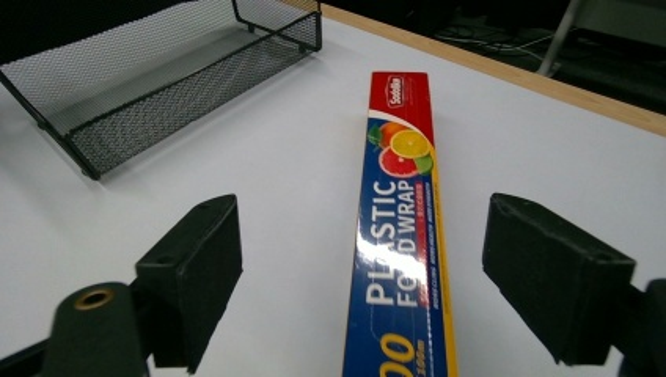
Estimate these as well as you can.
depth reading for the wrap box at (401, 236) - 20 cm
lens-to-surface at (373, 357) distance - 15 cm
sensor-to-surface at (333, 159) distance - 33 cm
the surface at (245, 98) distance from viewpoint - 39 cm
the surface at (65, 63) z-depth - 45 cm
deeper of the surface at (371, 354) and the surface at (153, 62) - The surface at (153, 62)
